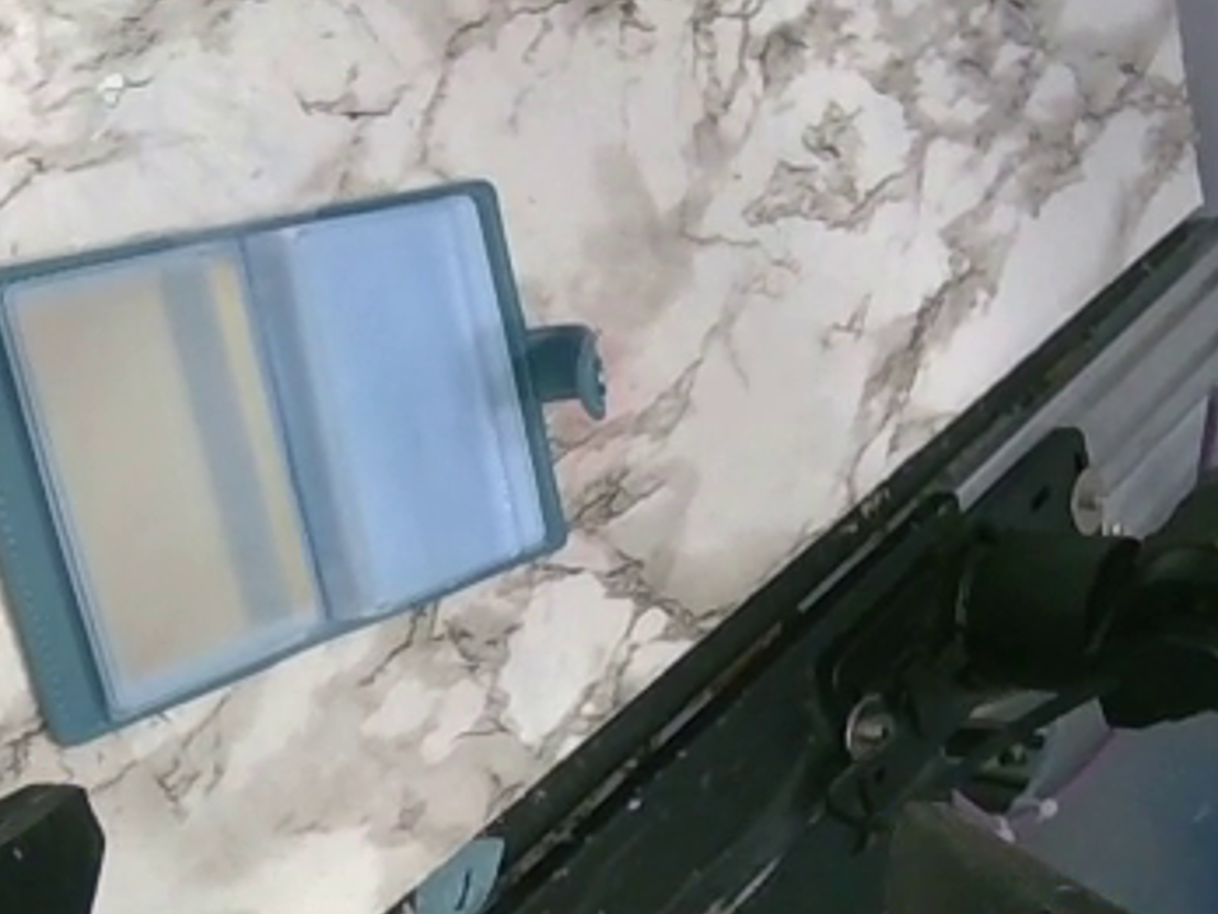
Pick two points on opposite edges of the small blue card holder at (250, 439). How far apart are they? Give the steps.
Physical size: about 10.1 cm
Opposite edges: (225, 228), (349, 629)
Size in pixels = sqrt((349 - 225)^2 + (629 - 228)^2) = 420 px
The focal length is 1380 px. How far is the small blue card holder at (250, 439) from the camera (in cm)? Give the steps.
Distance from the camera = focal length * physical size / size in pixels = 1380 * 10.1 / 420 = 33.2 cm
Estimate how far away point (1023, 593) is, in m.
0.509
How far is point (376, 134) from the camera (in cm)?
35.0
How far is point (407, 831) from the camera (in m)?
0.381
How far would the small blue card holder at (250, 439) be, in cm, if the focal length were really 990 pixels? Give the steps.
Distance from the camera = focal length * physical size / size in pixels = 990 * 10.1 / 420 = 23.8 cm
